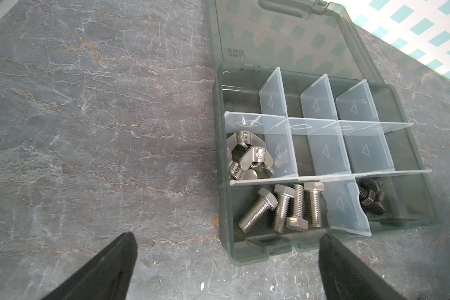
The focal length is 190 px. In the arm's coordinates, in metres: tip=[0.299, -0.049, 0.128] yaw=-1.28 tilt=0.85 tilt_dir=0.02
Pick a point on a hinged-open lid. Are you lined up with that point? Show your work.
Hinged-open lid: at (274, 28)
Going straight down, the gripper lands at: (191, 227)
Offset right in the image: about 0.128 m
Offset up in the image: about 0.299 m
Image right, in the arm's axes = (cos(yaw), sin(yaw)) = (cos(-1.28), sin(-1.28)) = (0.287, -0.958)
Image up, in the arm's axes = (-sin(yaw), cos(yaw)) = (0.958, 0.287)
Move = offset right * image right + offset up * image up = 0.128 * (0.287, -0.958) + 0.299 * (0.958, 0.287) = (0.323, -0.037) m
Target = tip + move = (0.299, -0.049) + (0.323, -0.037) = (0.622, -0.086) m
Length of the move = sqrt(0.323^2 + (-0.037)^2) = 0.325 m
Lined up (within 0.02 m)? 0.325 >= 0.02, so no
